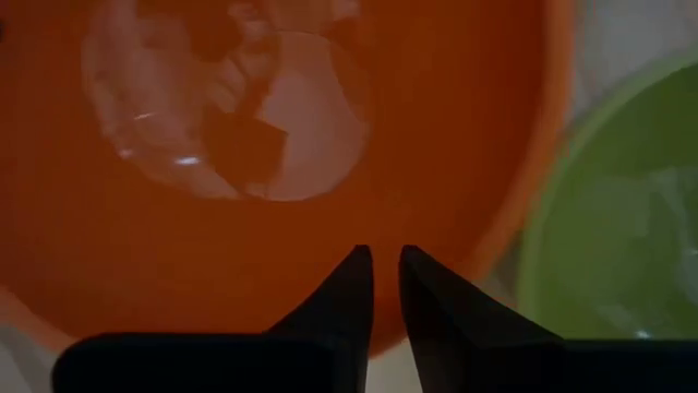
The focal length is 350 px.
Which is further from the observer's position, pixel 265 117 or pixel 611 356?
pixel 265 117

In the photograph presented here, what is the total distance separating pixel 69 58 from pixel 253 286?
13.1 centimetres

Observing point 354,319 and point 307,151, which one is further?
point 307,151

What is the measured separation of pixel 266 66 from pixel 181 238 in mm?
95

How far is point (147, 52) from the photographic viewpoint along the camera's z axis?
0.17m

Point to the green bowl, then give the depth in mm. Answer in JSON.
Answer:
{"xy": [622, 218], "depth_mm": 195}

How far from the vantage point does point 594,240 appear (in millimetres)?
196

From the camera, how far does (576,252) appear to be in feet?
0.64

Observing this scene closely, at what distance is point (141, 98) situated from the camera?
0.17m

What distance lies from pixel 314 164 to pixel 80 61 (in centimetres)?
11.6

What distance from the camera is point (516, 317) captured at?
63mm

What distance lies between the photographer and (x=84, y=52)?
0.523 feet

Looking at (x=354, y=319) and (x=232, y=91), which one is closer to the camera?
(x=354, y=319)

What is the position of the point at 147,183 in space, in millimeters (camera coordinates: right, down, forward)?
(-101, -7, 175)

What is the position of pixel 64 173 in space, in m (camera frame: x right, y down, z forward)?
(-0.126, -0.011, 0.154)

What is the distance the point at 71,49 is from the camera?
0.513 ft

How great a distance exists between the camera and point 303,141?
0.598 ft

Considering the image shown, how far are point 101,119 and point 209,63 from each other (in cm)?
5.7
